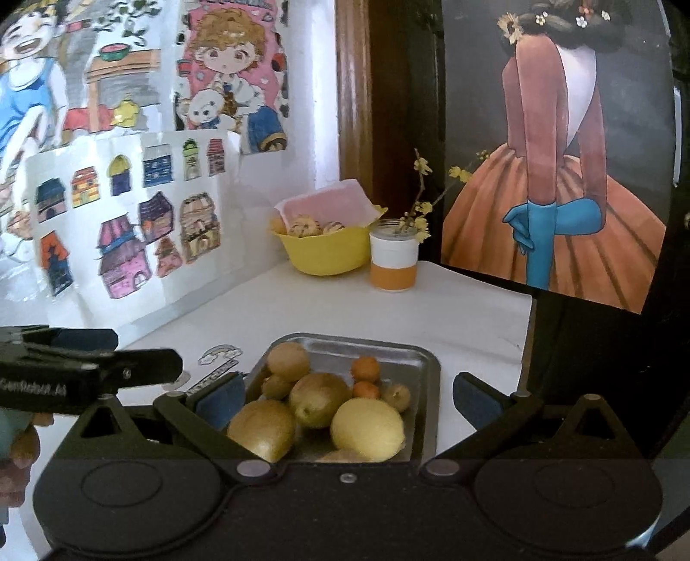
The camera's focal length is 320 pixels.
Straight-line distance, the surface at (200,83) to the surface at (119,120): 15.2 cm.
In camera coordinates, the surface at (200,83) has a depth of 38.6 cm.
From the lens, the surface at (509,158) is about 63.6 cm away.
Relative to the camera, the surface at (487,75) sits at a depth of 56.9 cm.
